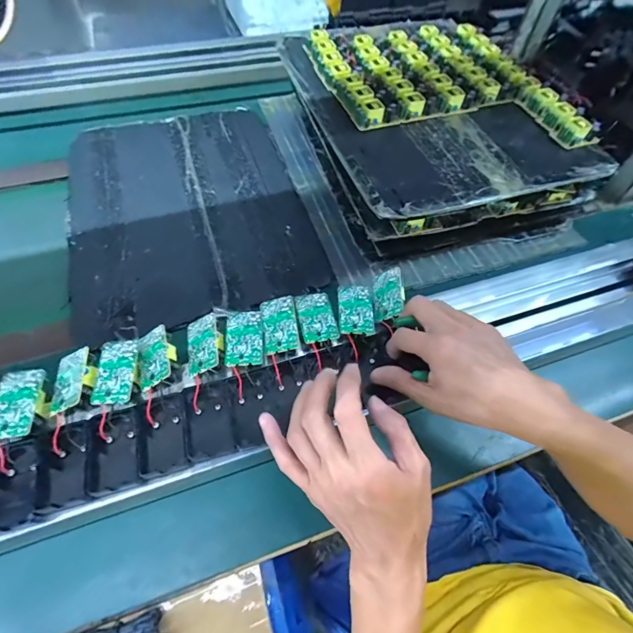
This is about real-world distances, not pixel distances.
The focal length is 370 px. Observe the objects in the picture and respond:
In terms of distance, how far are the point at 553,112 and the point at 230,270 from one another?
53.0 centimetres

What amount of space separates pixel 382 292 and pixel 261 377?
164 mm

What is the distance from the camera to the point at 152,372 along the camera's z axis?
0.369 m

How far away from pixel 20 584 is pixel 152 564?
11.8 cm

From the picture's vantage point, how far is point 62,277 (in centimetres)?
52.4

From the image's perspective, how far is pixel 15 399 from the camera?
345mm

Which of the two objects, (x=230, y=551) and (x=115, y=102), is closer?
(x=230, y=551)

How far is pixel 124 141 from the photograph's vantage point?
681 mm

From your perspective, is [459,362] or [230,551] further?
[230,551]

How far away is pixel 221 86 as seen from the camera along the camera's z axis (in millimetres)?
821

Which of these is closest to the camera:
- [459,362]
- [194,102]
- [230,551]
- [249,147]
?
[459,362]

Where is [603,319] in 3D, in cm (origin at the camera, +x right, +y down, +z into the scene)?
(35.5, 0.4, 46.1)

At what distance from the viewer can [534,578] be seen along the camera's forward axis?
411 millimetres

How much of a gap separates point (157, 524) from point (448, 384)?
1.051 feet

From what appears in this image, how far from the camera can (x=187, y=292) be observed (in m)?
0.512

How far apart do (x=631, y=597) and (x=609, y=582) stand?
0.121ft

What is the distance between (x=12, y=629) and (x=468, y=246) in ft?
2.224

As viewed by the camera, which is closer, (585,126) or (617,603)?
(617,603)

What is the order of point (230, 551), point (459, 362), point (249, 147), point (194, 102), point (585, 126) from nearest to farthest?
point (459, 362) → point (230, 551) → point (585, 126) → point (249, 147) → point (194, 102)

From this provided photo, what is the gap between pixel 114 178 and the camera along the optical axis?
0.627 meters

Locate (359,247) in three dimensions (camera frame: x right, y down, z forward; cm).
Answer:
(6.5, -10.4, 56.5)

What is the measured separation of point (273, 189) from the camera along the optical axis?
639 millimetres

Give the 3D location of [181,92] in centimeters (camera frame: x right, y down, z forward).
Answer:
(-29.7, -49.2, 82.3)
